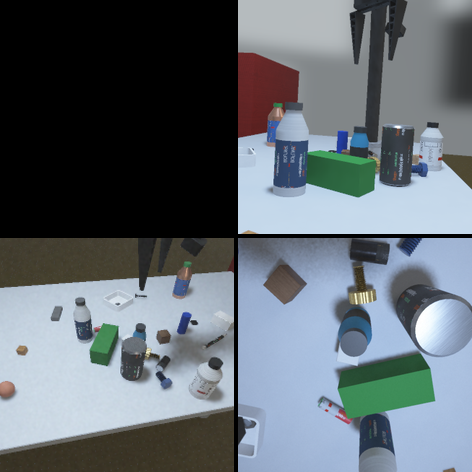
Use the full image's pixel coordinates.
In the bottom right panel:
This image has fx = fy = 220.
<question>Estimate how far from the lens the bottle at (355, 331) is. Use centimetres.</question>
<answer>The camera is 23.4 centimetres from the bottle at (355, 331).</answer>
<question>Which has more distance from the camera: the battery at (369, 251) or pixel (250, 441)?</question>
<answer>I'd go with pixel (250, 441).</answer>
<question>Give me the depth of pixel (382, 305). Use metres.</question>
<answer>I'd estimate 0.330 metres.</answer>
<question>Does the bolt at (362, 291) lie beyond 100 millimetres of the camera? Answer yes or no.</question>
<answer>Yes.</answer>
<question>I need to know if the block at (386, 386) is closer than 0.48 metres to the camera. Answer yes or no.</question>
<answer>Yes.</answer>
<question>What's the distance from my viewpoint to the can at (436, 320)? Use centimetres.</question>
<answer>Depth: 21.3 centimetres.</answer>
